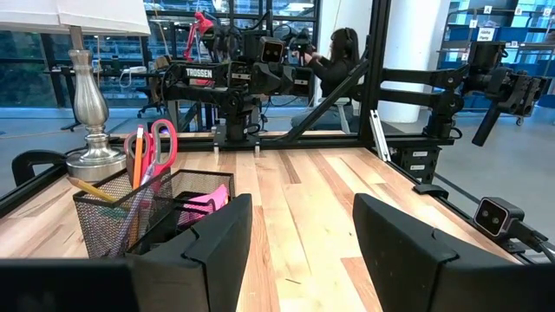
Q1. For the next grasp on the organizer at (160, 198), shift left or shift right? Return JSON.
A1. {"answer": "left"}

Q2. Distance of the organizer at (160, 198) from the lens, in millimetres? Return JSON.
A2. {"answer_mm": 363}

